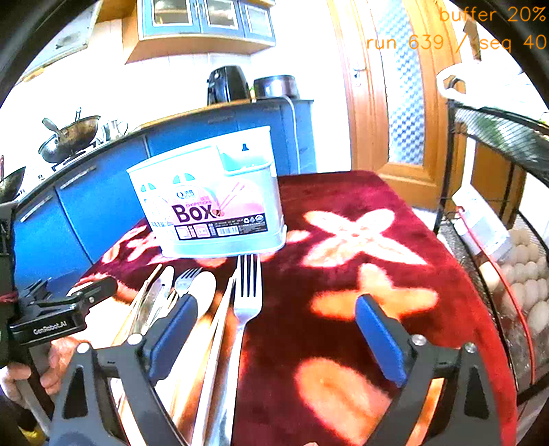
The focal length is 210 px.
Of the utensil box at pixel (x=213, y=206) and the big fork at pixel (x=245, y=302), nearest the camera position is the big fork.
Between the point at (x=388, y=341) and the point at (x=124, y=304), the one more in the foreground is the point at (x=388, y=341).
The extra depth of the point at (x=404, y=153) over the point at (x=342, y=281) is 96.6cm.
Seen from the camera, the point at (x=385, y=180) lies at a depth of 133.0cm.
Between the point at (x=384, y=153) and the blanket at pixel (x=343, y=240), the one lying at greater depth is the point at (x=384, y=153).
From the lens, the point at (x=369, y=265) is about 20.2cm away.
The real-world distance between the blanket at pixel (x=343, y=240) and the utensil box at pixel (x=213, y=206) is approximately 16.1cm.
